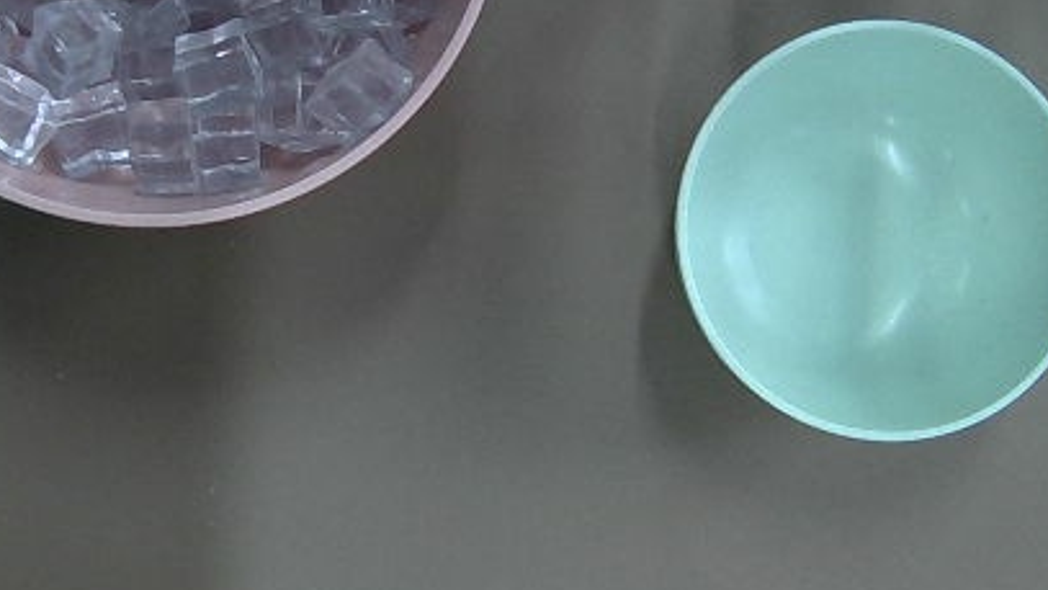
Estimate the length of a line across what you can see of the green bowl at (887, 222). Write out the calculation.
Real span: about 13.6 cm
Edge pixels: (884, 21), (884, 439)
Apparent span = 439 - 21 = 418 px
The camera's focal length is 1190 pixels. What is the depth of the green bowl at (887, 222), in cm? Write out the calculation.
Depth = focal length * real span / apparent span = 1190 * 13.6 / 418 = 38.7 cm
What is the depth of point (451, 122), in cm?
43.3
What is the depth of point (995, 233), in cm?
41.2
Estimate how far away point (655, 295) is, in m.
0.43
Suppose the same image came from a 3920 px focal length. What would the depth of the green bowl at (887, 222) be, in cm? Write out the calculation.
Depth = focal length * real span / apparent span = 3920 * 13.6 / 418 = 127.5 cm
